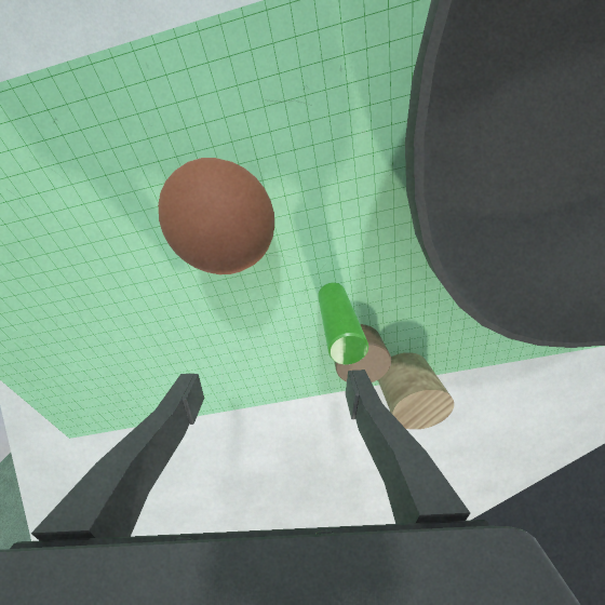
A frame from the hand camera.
How far back from the lens is the ball at (216,216)? Report lengths in inches. -> roughly 3.5 inches
Range to pixel (447,430)? Report lengths in inches. -> roughly 9.6 inches
What's the straight distance from the cylinder at (341,325) over to the ball at (216,216)? Report lengths in inches. -> roughly 2.8 inches
